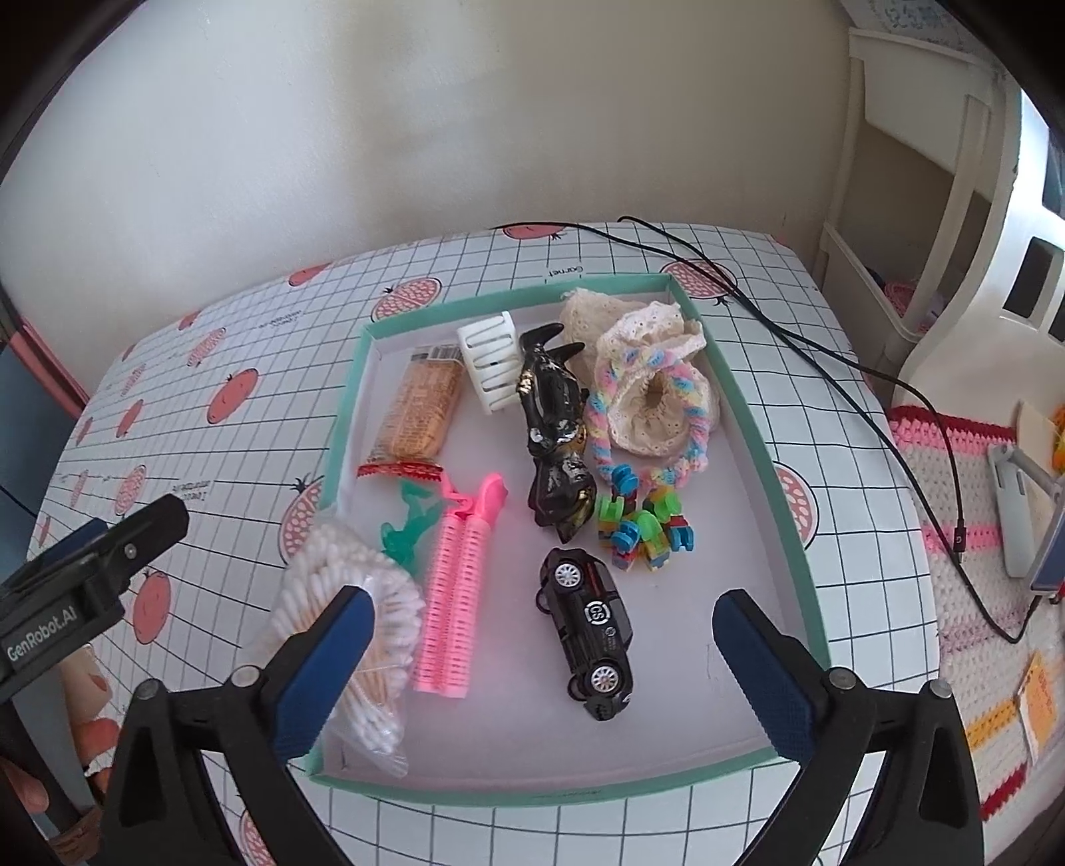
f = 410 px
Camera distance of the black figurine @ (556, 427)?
About 19.2 centimetres.
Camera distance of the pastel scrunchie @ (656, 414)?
About 21.6 centimetres.
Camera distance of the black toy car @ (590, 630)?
About 14.8 centimetres.
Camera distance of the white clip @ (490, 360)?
About 21.3 centimetres.
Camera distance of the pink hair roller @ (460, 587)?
About 17.3 centimetres.
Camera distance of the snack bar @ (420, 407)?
About 22.6 centimetres.
